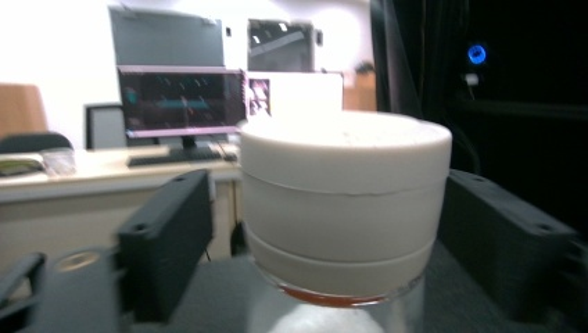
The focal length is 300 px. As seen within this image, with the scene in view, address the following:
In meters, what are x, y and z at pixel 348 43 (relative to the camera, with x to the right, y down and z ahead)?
(0.607, -1.362, 3.323)

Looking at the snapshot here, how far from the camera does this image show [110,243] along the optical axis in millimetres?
1248

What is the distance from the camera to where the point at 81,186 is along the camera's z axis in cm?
116.5

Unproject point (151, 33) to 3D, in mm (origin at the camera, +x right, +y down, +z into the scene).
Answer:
(-1282, -1202, 2708)

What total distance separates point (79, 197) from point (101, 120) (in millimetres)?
837

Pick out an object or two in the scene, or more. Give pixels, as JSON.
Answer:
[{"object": "white-lidded jar", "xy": [346, 201]}]

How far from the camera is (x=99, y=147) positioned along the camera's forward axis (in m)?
1.828

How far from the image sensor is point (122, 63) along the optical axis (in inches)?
105.75

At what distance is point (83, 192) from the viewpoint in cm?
116.5

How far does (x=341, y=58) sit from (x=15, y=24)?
2986 millimetres

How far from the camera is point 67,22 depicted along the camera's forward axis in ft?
8.546

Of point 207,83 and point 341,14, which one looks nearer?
point 207,83

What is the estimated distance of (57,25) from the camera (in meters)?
2.595

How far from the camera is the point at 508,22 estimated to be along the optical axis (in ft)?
3.613

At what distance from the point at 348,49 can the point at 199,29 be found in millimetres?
1586

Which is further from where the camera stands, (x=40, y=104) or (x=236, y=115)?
(x=40, y=104)

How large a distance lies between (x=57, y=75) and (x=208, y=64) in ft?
4.361

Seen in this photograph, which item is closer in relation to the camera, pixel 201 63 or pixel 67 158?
pixel 67 158
